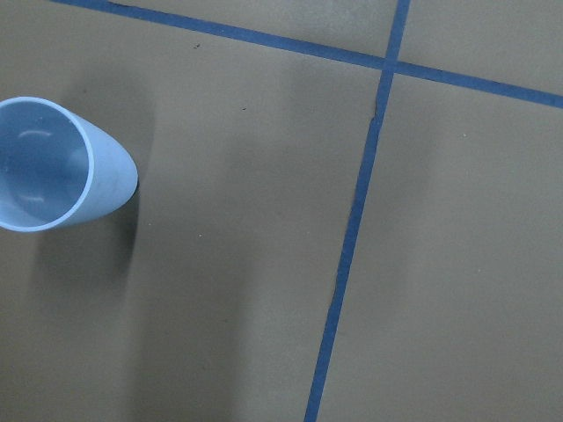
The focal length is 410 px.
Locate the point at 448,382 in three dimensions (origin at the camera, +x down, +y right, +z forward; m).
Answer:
(0.143, 0.136, 0.335)

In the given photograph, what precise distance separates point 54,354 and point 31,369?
24 mm

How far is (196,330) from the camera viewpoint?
0.338 metres

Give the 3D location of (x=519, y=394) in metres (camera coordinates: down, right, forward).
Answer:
(0.153, 0.195, 0.334)

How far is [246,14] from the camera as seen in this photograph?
13.16 inches

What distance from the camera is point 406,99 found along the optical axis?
33.3 centimetres

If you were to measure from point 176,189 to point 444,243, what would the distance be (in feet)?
0.739

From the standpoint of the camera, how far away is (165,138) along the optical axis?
13.23 inches

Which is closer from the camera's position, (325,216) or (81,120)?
(81,120)

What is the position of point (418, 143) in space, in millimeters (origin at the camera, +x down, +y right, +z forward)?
(-54, 111, 333)

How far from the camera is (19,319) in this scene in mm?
339

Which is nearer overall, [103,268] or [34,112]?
[34,112]

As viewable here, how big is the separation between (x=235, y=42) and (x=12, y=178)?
19.4 cm

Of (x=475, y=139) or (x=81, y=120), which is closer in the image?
(x=81, y=120)

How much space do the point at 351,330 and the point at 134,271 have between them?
0.186 m

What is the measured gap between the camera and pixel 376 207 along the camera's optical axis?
334mm

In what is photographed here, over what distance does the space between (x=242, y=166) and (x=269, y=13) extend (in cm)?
12.8

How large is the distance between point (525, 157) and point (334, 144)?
15.6 centimetres

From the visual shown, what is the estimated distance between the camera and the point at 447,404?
33.5 cm

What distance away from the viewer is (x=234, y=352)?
1.107 feet

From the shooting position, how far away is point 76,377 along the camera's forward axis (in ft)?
1.113
